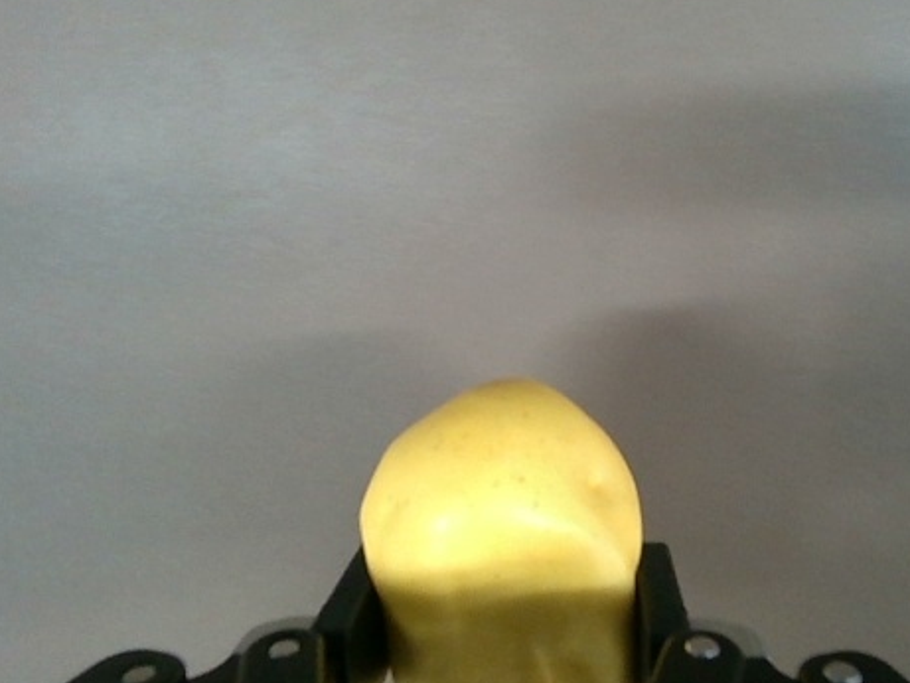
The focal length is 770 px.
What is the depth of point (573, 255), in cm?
22.9
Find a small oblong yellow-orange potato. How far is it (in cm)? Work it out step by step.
Position in the image: (502, 530)
Endpoints: (376, 585), (632, 585)
Span in the image = 632 − 376 = 256 px
Actual span ≈ 4.4 cm
Distance from the camera = focal length × actual span / span in the image = 770 × 4.4 / 256 = 13.2 cm
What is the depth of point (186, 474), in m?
0.252
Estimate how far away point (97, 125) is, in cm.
22.8
